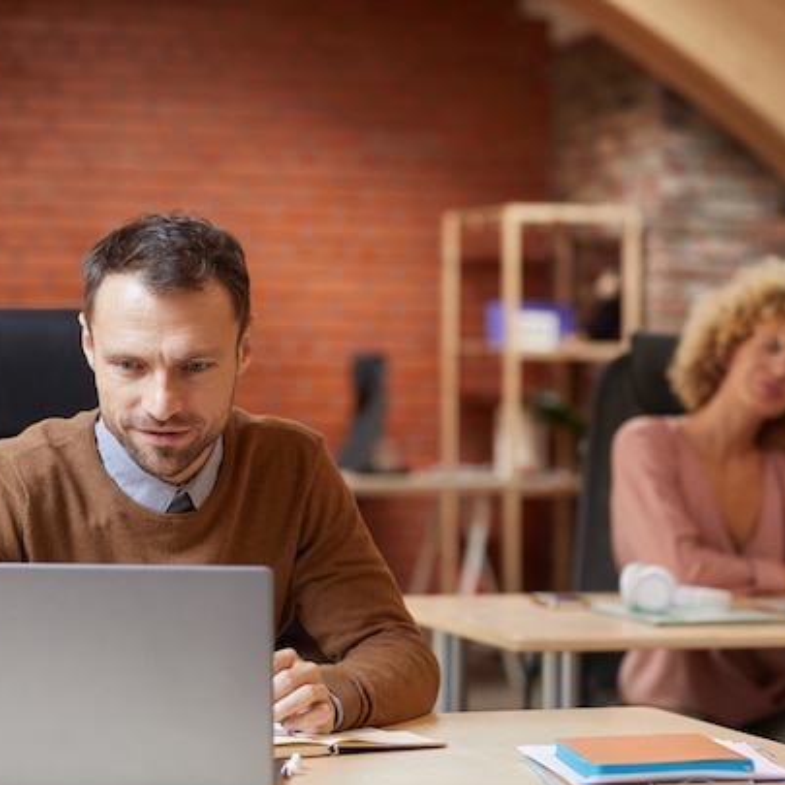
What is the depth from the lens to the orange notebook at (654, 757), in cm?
164.2
